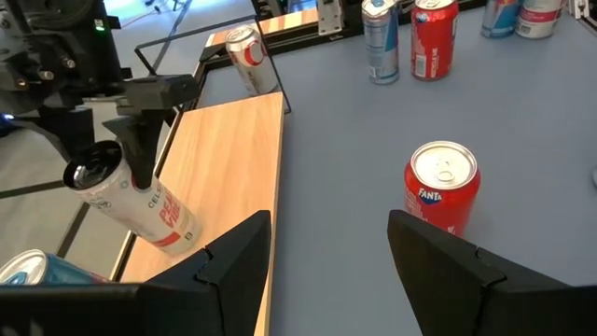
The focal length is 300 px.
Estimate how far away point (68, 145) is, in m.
0.265
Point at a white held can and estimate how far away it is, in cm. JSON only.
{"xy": [141, 205], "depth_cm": 28.5}
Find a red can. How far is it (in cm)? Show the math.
Location: (440, 188)
Edges: (405, 171), (476, 196)
Apparent size = sqrt((476 - 405)^2 + (196 - 171)^2) = 75 px
Physical size: about 6.2 cm
Depth = focal length * physical size / apparent size = 300 * 6.2 / 75 = 24.8 cm
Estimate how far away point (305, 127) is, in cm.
51.9
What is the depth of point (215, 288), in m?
0.057
